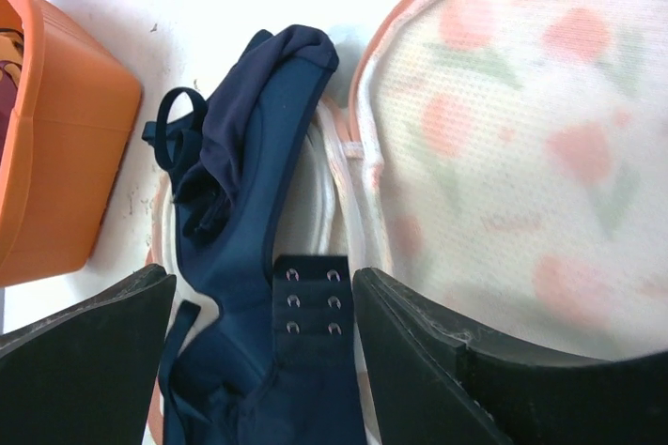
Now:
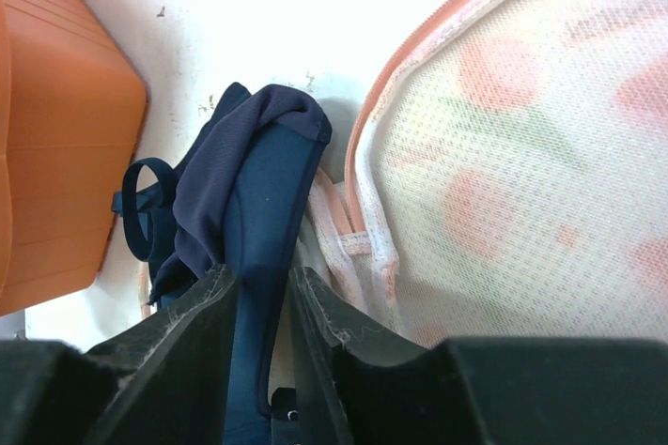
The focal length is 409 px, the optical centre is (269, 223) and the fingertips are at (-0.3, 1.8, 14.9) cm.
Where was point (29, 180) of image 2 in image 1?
[45, 148]
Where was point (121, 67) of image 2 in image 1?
[122, 70]
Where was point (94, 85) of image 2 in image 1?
[101, 78]
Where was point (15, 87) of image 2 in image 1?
[44, 72]
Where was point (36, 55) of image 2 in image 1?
[62, 51]
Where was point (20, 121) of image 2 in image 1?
[44, 96]
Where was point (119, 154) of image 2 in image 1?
[117, 138]
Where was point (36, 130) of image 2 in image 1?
[55, 106]
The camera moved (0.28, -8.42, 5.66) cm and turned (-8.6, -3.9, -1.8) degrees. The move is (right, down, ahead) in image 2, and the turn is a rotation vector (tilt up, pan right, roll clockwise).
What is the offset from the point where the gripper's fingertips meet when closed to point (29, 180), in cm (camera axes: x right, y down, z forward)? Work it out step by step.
Match in image 1: (45, 148)
Lens distortion: small
Corrected for the turn = (45, 148) rotated by (8.6, 3.9, 1.8) degrees = (75, 79)
Disparity in y = 79 - 180 = -101 px
Pixels from centre = 79 - 223 = -144 px
Depth = (focal length * move down - pixels from centre * move ahead) / disparity = (409 * (-8.42) - (-144) * 5.66) / (-101) = (-3443.78 - (-815.04)) / (-101) = -2628.74 / (-101) = 26.0 cm
Right of the camera ~ -15.5 cm
Down from the camera ~ -2.8 cm
Offset = (right, down, depth) - fingertips = (-15.5, -2.8, 26.0) - (-0.3, 1.8, 14.9) = (-15.2, -4.6, 11.1) cm
Between the fingers? no
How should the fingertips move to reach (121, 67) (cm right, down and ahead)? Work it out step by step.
Match in image 1: (122, 70)
Lens distortion: small
Corrected for the turn = (122, 70) rotated by (8.6, 3.9, 1.8) degrees = (150, -5)
Disparity in y = -5 - 67 = -72 px
Pixels from centre = -5 - 223 = -228 px
Depth = (focal length * move down - pixels from centre * move ahead) / disparity = (409 * (-8.42) - (-228) * 5.66) / (-72) = (-3443.78 - (-1290.48)) / (-72) = -2153.3 / (-72) = 29.9 cm
Right of the camera ~ -10.9 cm
Down from the camera ~ -11.6 cm
Offset = (right, down, depth) - fingertips = (-10.9, -11.6, 29.9) - (-0.3, 1.8, 14.9) = (-10.6, -13.4, 15.0) cm
Between the fingers? no
